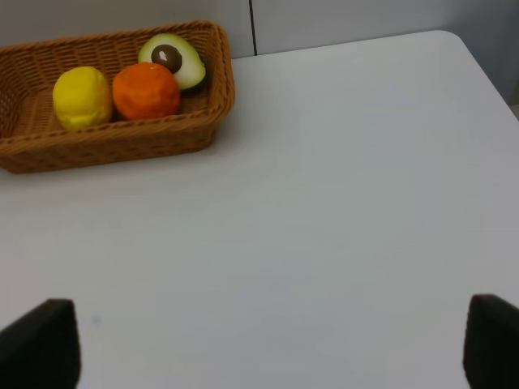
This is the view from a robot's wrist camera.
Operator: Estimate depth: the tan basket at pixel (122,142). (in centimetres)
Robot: 50.8 centimetres
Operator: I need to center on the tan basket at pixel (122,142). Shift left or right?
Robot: left
